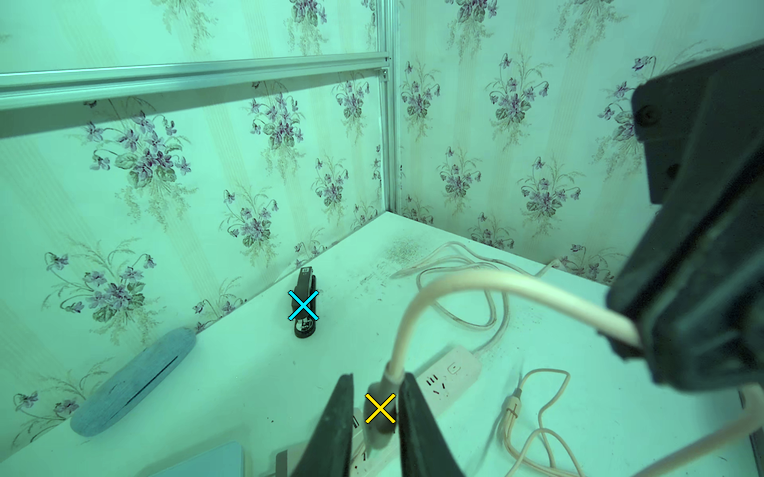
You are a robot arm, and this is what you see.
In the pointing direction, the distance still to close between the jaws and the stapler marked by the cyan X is 289 mm.
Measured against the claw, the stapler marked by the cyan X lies left.
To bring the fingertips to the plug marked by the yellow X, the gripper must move 1 mm to the right, 2 mm down and 6 mm back.
